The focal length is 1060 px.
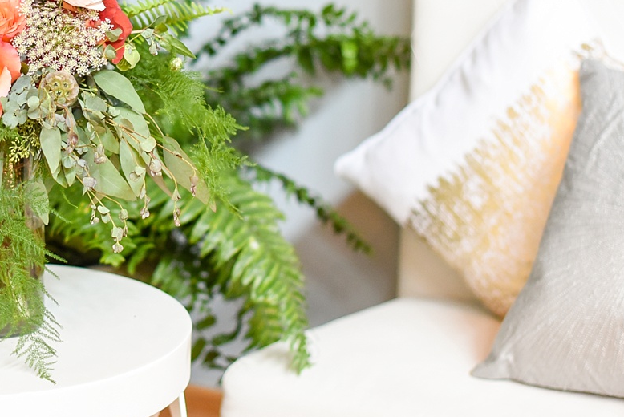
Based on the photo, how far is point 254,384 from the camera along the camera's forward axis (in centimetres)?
141

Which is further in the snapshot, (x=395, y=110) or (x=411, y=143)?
(x=395, y=110)

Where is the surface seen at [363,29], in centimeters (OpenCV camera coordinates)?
(9, -32, 194)

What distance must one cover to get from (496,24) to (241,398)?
2.23ft

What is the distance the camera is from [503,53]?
1594 millimetres

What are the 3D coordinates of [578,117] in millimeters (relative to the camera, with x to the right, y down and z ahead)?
(358, -126, 1502)

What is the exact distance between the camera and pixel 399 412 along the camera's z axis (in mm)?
1331

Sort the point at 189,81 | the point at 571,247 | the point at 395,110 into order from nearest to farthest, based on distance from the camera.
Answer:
the point at 189,81 → the point at 571,247 → the point at 395,110

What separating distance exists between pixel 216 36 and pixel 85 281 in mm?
830

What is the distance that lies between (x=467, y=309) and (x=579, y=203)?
0.36 m

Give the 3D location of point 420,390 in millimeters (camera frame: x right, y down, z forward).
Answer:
(132, 225, 1380)

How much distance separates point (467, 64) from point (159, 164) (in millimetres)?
686

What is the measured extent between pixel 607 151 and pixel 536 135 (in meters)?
0.14

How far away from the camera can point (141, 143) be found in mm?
1076

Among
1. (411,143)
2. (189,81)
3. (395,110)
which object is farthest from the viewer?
(395,110)

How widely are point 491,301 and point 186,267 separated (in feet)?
1.55

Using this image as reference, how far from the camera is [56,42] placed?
3.35ft

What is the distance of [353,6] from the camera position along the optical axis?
6.52 feet

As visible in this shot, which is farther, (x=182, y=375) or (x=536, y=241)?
(x=536, y=241)

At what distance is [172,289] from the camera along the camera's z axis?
1.65 m

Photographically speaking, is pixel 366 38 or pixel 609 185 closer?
pixel 609 185

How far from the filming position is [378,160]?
1.65 m

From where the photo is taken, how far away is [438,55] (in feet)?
5.85
